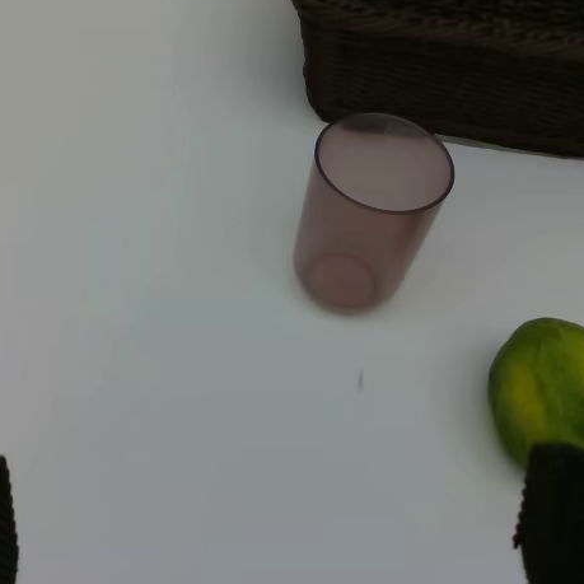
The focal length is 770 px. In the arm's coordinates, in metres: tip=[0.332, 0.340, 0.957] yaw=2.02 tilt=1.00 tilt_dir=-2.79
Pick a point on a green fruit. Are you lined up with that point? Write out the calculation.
Green fruit: at (556, 379)
Where the gripper would land, going straight down: below the image
Error right in the image ~ 0.170 m
Error up in the image ~ 0.120 m
Image right, in the arm's axes = (cos(yaw), sin(yaw)) = (cos(2.02), sin(2.02)) = (-0.434, 0.901)
Image up, in the arm's axes = (-sin(yaw), cos(yaw)) = (-0.901, -0.434)
Move = error right * image right + error up * image up = 0.170 * (-0.434, 0.901) + 0.120 * (-0.901, -0.434) = (-0.182, 0.101) m
Goal = tip + move = (0.332, 0.340) + (-0.182, 0.101) = (0.150, 0.441) m
Distance to move = sqrt((-0.182)**2 + 0.101**2) = 0.208 m
Lined up (within 0.02 m)? 0.208 >= 0.02, so no
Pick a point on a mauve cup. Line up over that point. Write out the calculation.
Mauve cup: at (382, 177)
Where the gripper would land, going straight down: below the image
Error right in the image ~ 0.096 m
Error up in the image ~ 0.228 m
Image right, in the arm's axes = (cos(yaw), sin(yaw)) = (cos(2.02), sin(2.02)) = (-0.434, 0.901)
Image up, in the arm's axes = (-sin(yaw), cos(yaw)) = (-0.901, -0.434)
Move = error right * image right + error up * image up = 0.096 * (-0.434, 0.901) + 0.228 * (-0.901, -0.434) = (-0.247, -0.012) m
Goal = tip + move = (0.332, 0.340) + (-0.247, -0.012) = (0.085, 0.328) m
Distance to move = sqrt((-0.247)**2 + (-0.012)**2) = 0.247 m
Lined up to begin with (within 0.02 m)? 0.247 >= 0.02, so no
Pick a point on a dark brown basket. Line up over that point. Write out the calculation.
Dark brown basket: at (526, 61)
Where the gripper would land, going straight down: below the image
Error right in the image ~ 0.189 m
Error up in the image ~ 0.319 m
Image right, in the arm's axes = (cos(yaw), sin(yaw)) = (cos(2.02), sin(2.02)) = (-0.434, 0.901)
Image up, in the arm's axes = (-sin(yaw), cos(yaw)) = (-0.901, -0.434)
Move = error right * image right + error up * image up = 0.189 * (-0.434, 0.901) + 0.319 * (-0.901, -0.434) = (-0.369, 0.032) m
Goal = tip + move = (0.332, 0.340) + (-0.369, 0.032) = (-0.037, 0.372) m
Distance to move = sqrt((-0.369)**2 + 0.032**2) = 0.370 m
Lined up to begin with (within 0.02 m)? 0.370 >= 0.02, so no
